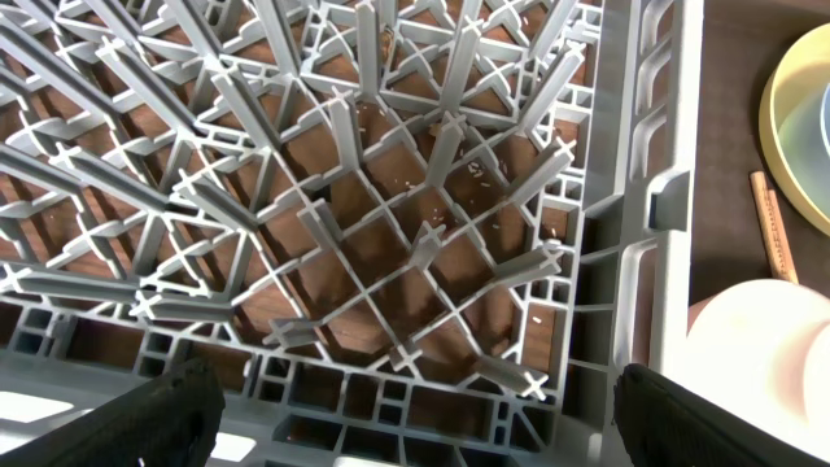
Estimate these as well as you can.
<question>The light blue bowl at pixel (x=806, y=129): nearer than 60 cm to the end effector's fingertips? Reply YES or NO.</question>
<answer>YES.</answer>
